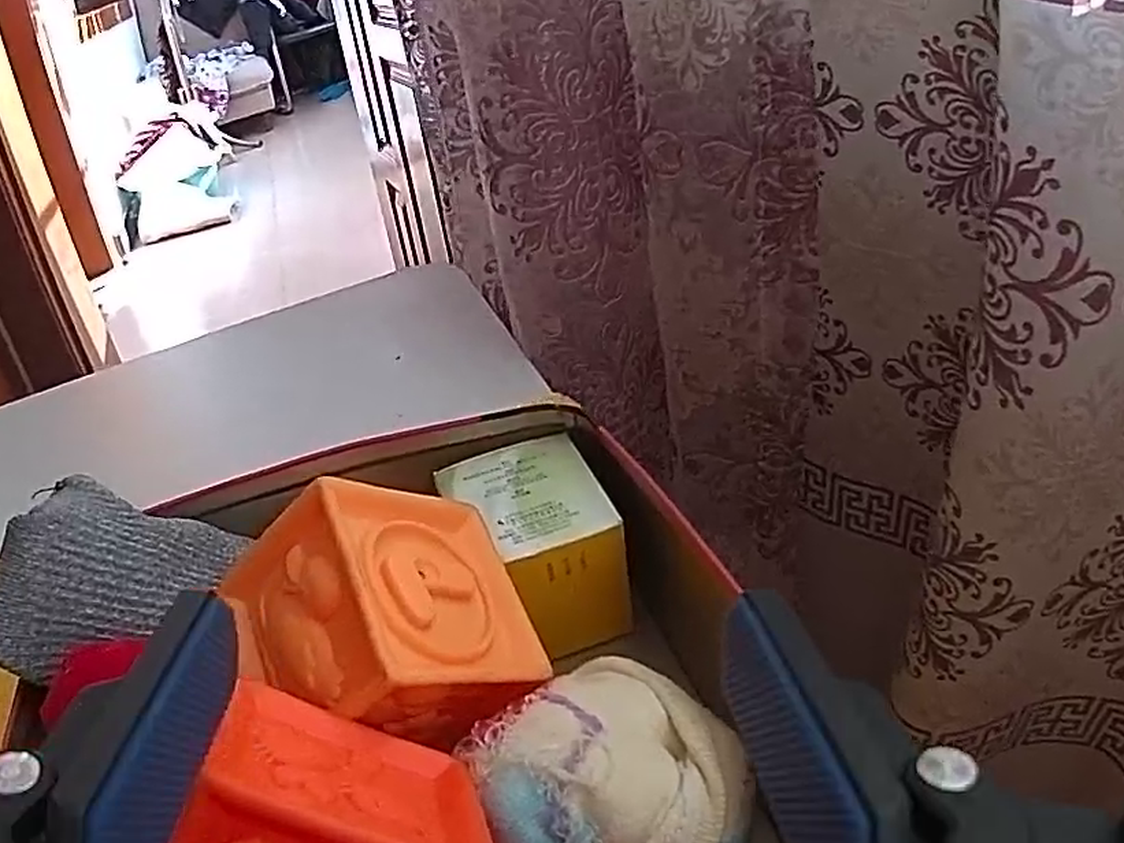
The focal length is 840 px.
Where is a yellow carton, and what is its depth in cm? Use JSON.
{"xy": [549, 528], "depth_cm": 22.6}
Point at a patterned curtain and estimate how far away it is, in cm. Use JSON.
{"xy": [1108, 268], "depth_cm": 21.5}
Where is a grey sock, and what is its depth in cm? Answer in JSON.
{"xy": [84, 591], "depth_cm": 18.6}
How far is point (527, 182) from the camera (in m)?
0.36
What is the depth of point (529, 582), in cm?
22.2
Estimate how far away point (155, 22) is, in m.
3.93
